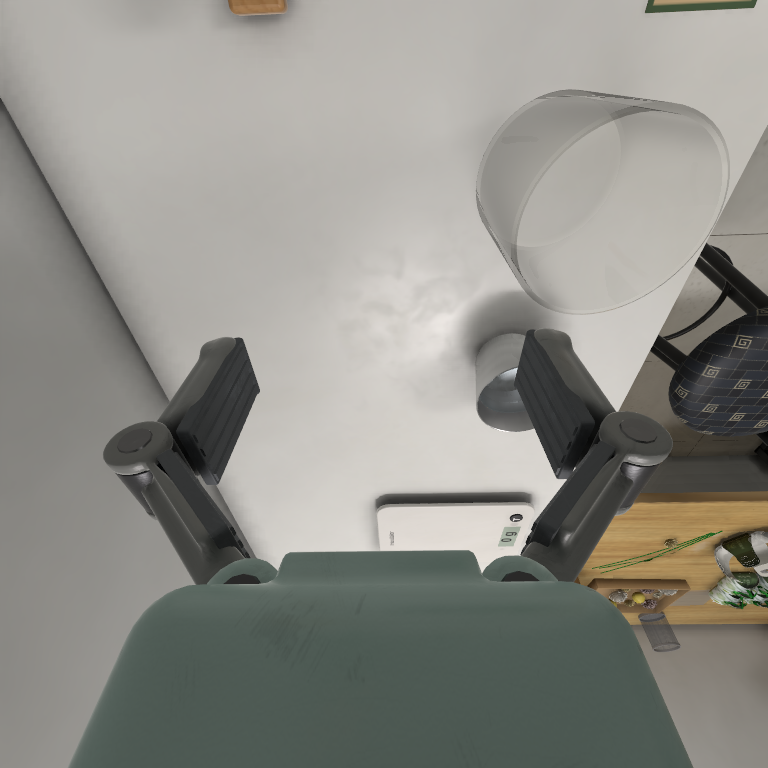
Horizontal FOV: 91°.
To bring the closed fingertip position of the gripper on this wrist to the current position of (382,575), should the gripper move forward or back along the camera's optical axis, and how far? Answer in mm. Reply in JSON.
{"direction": "back", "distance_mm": 78}

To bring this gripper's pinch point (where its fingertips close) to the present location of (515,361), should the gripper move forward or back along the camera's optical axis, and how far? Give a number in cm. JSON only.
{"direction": "forward", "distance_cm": 17.1}

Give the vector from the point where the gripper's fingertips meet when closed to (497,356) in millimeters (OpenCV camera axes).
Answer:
(98, -15, 190)

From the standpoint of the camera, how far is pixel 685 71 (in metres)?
0.23

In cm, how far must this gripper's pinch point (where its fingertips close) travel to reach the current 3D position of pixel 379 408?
28.1

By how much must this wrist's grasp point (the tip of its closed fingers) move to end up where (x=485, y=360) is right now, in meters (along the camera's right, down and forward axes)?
(0.091, -0.012, 0.202)

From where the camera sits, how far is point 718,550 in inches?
37.30

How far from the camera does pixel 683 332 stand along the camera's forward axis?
95.2 cm

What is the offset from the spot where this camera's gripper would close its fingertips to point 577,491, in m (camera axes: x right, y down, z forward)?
(0.040, 0.031, -0.057)

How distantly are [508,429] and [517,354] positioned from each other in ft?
0.25

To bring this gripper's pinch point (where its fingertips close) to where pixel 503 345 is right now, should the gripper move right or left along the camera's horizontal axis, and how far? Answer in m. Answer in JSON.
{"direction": "right", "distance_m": 0.107}

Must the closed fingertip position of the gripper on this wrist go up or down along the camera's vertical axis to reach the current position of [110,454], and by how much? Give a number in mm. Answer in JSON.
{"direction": "down", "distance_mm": 26}

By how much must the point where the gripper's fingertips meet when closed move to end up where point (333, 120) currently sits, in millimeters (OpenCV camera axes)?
(-33, -164, 109)

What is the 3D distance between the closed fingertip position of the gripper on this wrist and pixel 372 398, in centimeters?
27.1

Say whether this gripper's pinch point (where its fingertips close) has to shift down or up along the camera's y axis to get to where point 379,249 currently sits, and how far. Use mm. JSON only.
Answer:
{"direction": "up", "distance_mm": 99}

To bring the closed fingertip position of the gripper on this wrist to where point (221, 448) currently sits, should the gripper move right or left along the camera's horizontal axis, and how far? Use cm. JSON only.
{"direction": "left", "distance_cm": 4.9}

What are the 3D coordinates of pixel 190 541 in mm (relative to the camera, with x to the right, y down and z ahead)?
(-41, 33, 79)

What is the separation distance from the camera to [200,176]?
0.27m

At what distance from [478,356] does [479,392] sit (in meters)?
0.05
